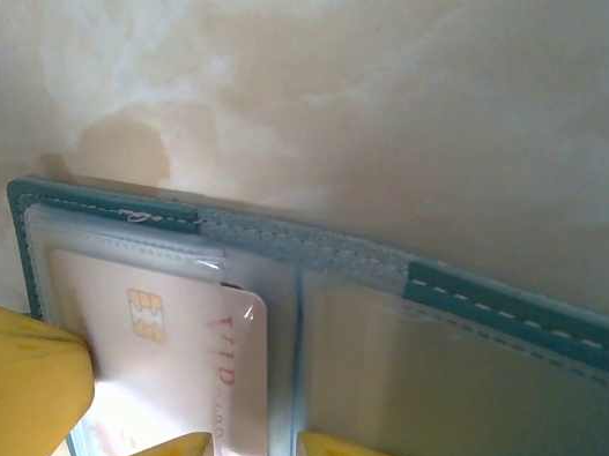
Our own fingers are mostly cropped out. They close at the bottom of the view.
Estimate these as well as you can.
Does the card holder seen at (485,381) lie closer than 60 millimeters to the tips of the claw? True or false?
True.
